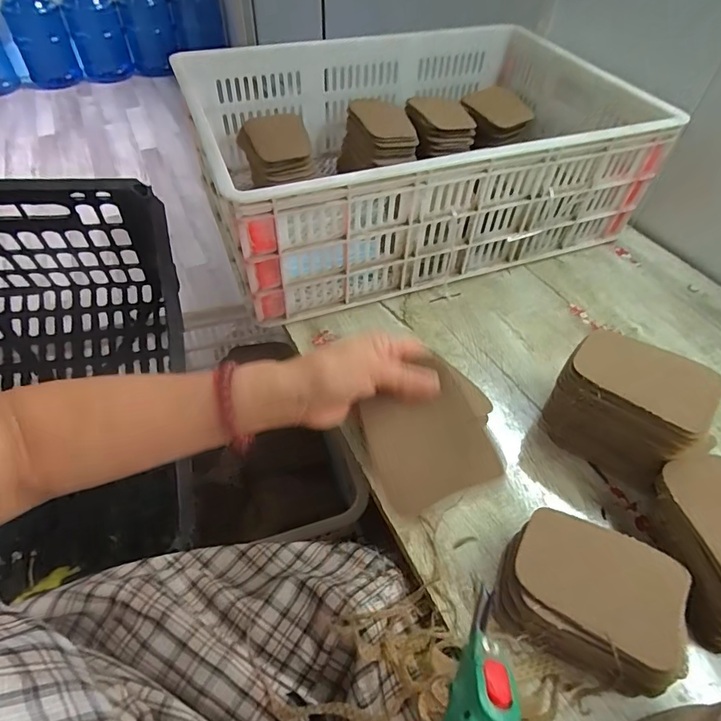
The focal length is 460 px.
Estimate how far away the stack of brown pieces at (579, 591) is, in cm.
36.8
